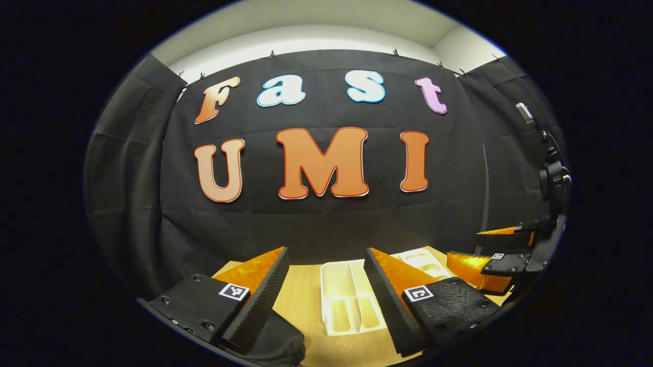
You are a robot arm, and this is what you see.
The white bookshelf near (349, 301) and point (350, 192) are 49.4 centimeters apart.
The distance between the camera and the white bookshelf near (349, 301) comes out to 43.9 centimeters.
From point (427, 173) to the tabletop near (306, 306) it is 81.6 centimeters.
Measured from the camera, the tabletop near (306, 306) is 41.6 centimeters away.
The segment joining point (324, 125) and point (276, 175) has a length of 30.8 centimeters.
